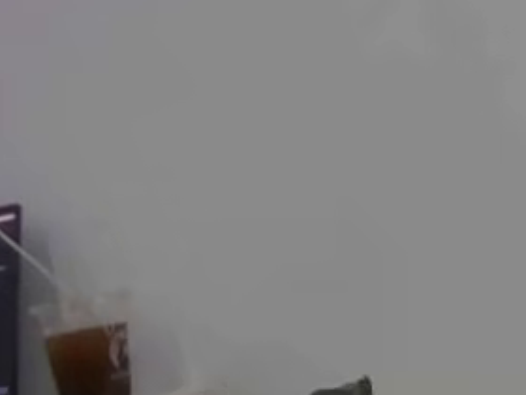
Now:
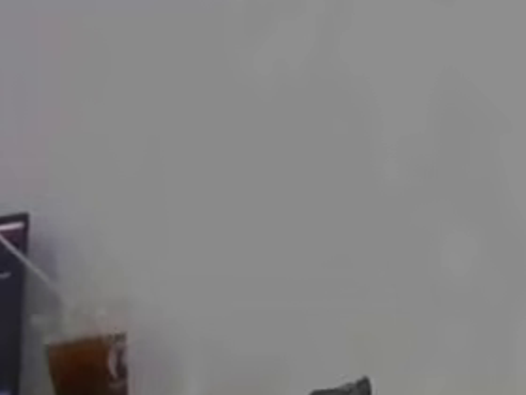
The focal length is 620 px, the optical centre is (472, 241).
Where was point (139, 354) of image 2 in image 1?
[141, 344]
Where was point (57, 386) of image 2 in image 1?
[58, 378]
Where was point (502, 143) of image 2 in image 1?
[503, 119]
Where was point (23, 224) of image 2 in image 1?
[15, 216]
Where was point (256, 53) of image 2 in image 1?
[250, 35]
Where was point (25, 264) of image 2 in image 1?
[21, 255]
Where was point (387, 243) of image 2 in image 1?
[390, 223]
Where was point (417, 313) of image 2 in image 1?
[423, 293]
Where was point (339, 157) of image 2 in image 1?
[338, 137]
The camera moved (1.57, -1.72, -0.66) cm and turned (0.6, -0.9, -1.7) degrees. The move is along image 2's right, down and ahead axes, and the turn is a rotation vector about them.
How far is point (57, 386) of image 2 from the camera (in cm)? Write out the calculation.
In image 1: (58, 378)
Lens distortion: too large to triangulate
Estimated depth ≈ 64.8 cm
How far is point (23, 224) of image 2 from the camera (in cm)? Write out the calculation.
In image 1: (15, 216)
Lens distortion: too large to triangulate
Estimated depth ≈ 74.9 cm
